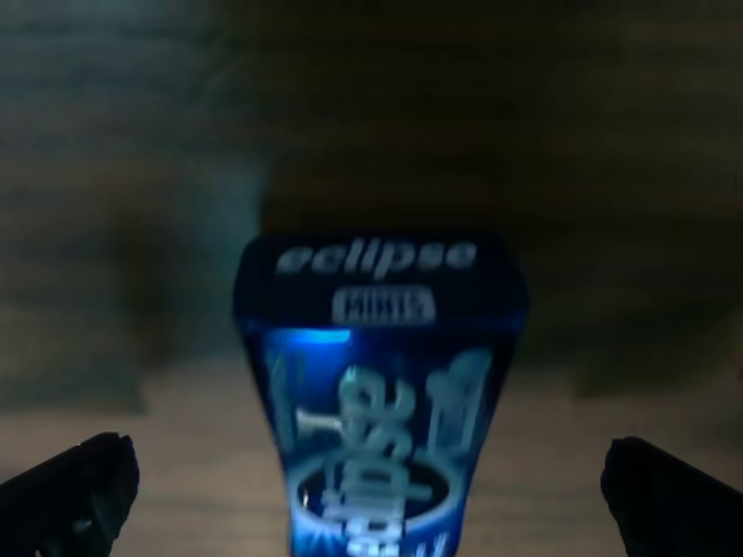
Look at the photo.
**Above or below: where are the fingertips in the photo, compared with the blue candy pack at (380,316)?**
Below.

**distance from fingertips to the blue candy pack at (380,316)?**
1.6in.

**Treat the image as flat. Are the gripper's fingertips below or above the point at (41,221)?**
Below.

